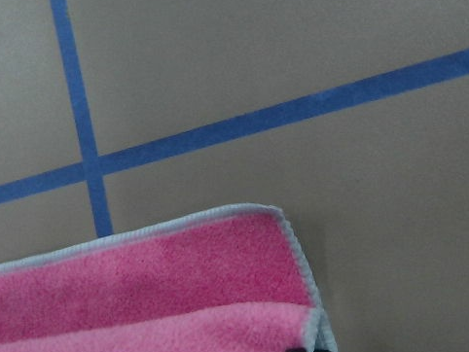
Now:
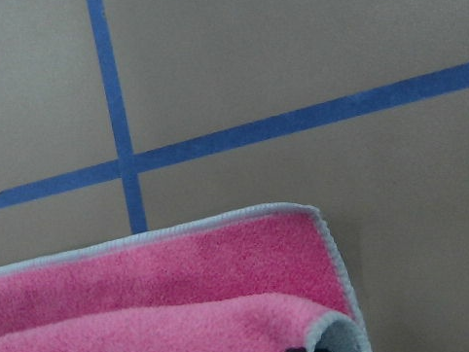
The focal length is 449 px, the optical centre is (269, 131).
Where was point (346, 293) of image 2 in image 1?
[311, 293]
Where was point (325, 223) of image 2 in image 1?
[289, 223]
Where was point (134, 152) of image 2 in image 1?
[99, 154]
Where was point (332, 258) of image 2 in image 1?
[296, 258]
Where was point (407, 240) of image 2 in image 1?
[371, 239]
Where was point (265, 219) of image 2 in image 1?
[229, 220]
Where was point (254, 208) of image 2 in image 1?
[219, 209]
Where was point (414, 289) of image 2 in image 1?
[378, 288]
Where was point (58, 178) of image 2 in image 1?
[22, 181]
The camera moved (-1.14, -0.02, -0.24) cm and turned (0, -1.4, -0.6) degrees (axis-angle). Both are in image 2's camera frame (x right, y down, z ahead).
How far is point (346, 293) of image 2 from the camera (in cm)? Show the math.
Match in image 1: (311, 293)
Lens distortion: small
Corrected for the turn = (311, 293) rotated by (0, 1.4, 0.6) degrees = (320, 294)
Shift in x = 320 − 346 = -26 px
Pixels from centre = 320 − 269 = 51 px
Depth = (focal length × move right − pixels from centre × move ahead) ÷ shift = (449 × (-1.14) − 51 × (-0.24)) ÷ (-26) = (-511.86 − (-12.24)) ÷ (-26) = -499.62 ÷ (-26) = 19.2 cm
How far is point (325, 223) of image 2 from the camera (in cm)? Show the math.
Match in image 1: (289, 223)
Lens distortion: small
Corrected for the turn = (289, 223) rotated by (0, 1.4, 0.6) degrees = (299, 223)
Shift in x = 299 − 325 = -26 px
Pixels from centre = 299 − 269 = 30 px
Depth = (focal length × move right − pixels from centre × move ahead) ÷ shift = (449 × (-1.14) − 30 × (-0.24)) ÷ (-26) = (-511.86 − (-7.2)) ÷ (-26) = -504.66 ÷ (-26) = 19.4 cm
